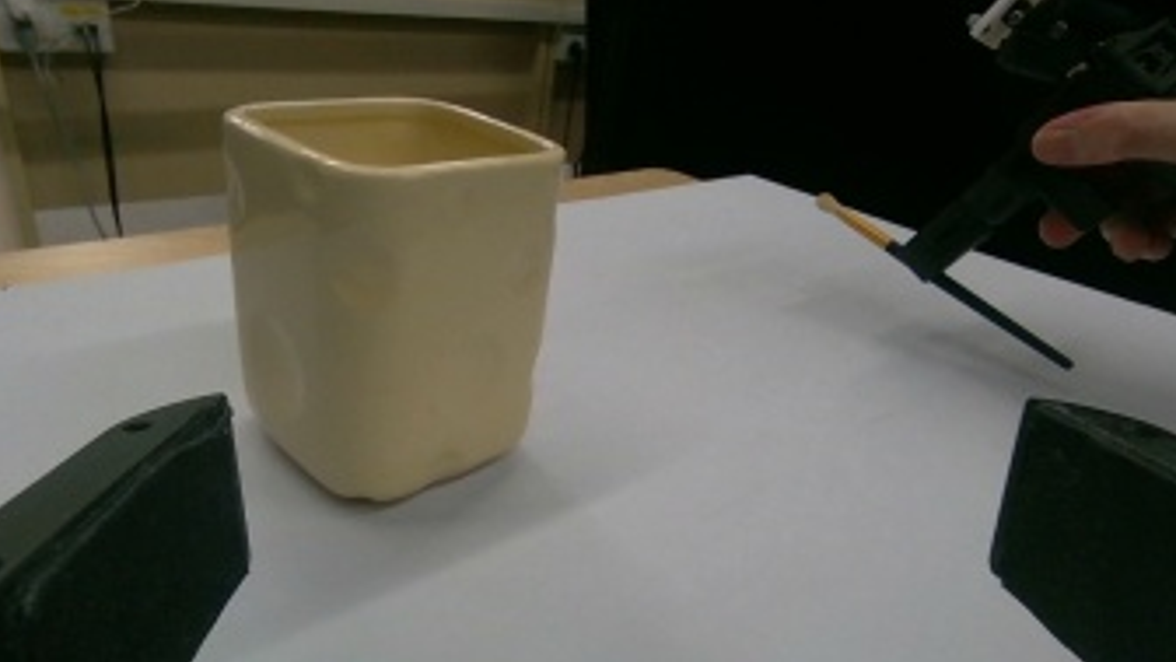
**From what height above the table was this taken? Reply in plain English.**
It's 16.5 cm up.

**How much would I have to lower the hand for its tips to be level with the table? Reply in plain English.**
The tips are 10.6 cm up.

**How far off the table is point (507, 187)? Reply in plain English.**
Its height is 10.6 cm.

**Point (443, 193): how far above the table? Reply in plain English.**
It's 10.7 cm up.

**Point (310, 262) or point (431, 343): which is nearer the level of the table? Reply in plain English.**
Point (431, 343) is lower.

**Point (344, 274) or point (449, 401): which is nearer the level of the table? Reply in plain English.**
Point (449, 401) is lower.

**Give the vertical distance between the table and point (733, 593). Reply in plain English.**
Its height is 0.0 cm.

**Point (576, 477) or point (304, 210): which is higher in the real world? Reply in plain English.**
It's point (304, 210).

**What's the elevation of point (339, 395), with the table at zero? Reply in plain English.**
Its height is 4.5 cm.

